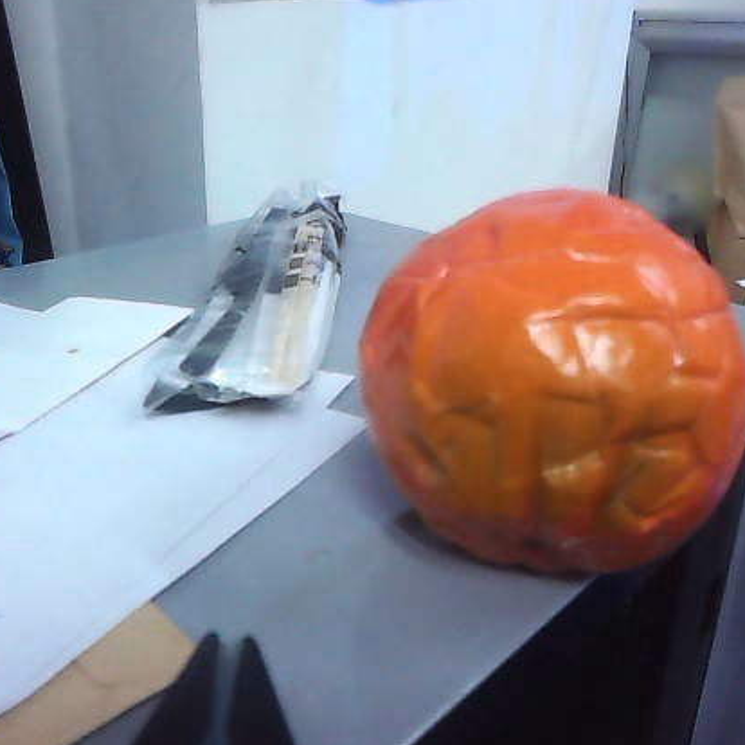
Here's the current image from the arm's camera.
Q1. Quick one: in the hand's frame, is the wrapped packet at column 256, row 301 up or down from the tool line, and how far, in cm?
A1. It's 5.8 cm down.

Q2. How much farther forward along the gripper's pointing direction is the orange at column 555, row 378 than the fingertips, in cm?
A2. Still 5.0 cm.

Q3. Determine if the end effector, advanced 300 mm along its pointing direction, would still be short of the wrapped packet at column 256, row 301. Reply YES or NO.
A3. NO.

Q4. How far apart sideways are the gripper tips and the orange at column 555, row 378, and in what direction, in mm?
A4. Just about 50 mm right.

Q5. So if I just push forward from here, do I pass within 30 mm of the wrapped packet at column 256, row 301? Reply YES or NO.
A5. NO.

